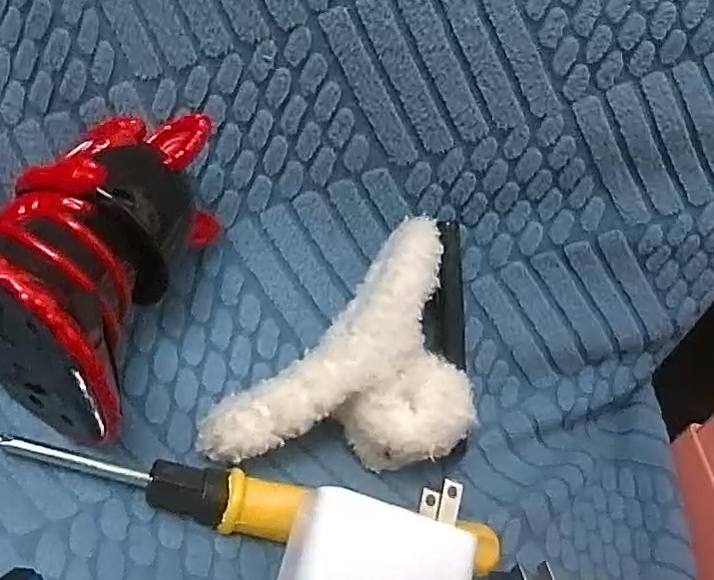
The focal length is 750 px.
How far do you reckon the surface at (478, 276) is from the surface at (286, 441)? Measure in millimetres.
102
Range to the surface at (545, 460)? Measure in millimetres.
297
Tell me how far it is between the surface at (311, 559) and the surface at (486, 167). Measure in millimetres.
154
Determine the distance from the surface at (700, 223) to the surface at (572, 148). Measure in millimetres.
65
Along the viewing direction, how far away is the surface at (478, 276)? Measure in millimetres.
293
